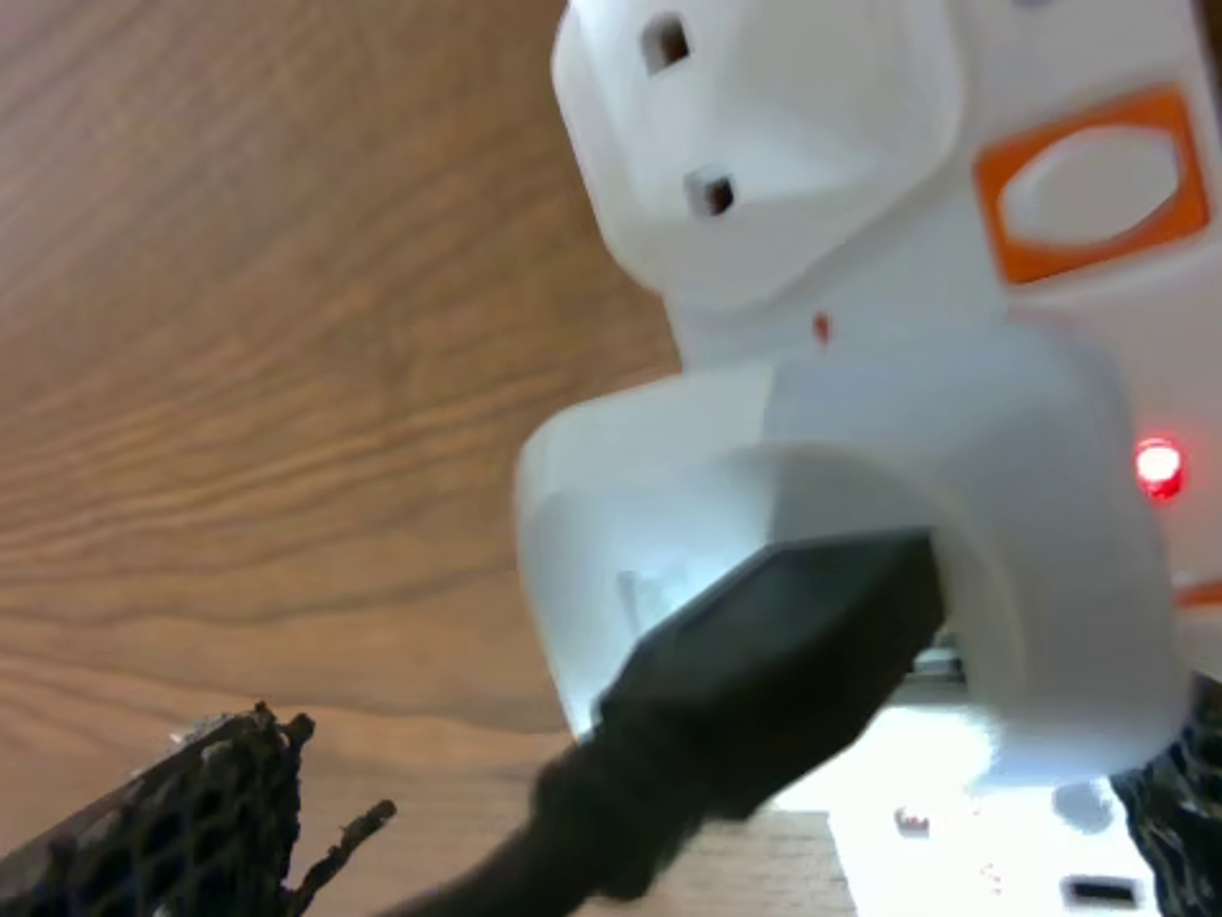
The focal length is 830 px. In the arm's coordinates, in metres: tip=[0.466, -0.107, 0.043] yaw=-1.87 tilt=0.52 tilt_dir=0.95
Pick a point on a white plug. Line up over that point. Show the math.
White plug: at (765, 115)
Going straight down, the gripper lands at: (828, 582)
Offset right in the image ~ -0.001 m
Offset up in the image ~ 0.071 m
Image right, in the arm's axes = (cos(yaw), sin(yaw)) = (cos(-1.87), sin(-1.87)) = (-0.295, -0.956)
Image up, in the arm's axes = (-sin(yaw), cos(yaw)) = (0.956, -0.295)
Move = offset right * image right + offset up * image up = -0.001 * (-0.295, -0.956) + 0.071 * (0.956, -0.295) = (0.068, -0.020) m
Target = tip + move = (0.466, -0.107) + (0.068, -0.020) = (0.534, -0.127) m
Distance to move = sqrt(0.068**2 + (-0.020)**2) = 0.071 m
Lined up before the move (within 0.02 m)? 0.071 >= 0.02, so no
